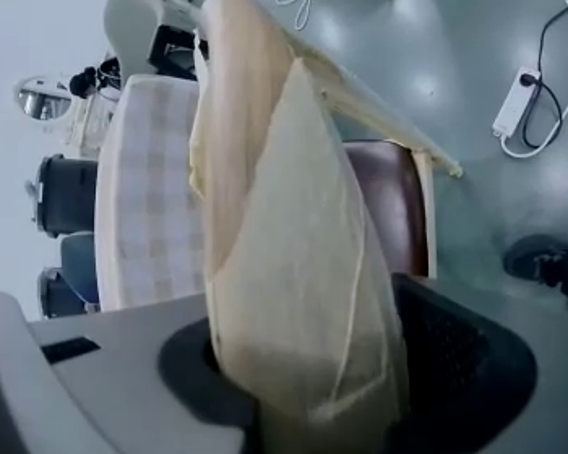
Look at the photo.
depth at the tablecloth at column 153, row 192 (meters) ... 0.43
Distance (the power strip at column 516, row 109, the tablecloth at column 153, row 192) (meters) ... 0.83
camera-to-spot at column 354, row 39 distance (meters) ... 0.74
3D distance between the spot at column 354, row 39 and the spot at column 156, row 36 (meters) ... 0.70
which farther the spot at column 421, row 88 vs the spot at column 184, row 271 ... spot at column 421, row 88
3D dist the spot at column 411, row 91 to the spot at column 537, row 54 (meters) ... 0.40
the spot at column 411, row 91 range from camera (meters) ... 0.61
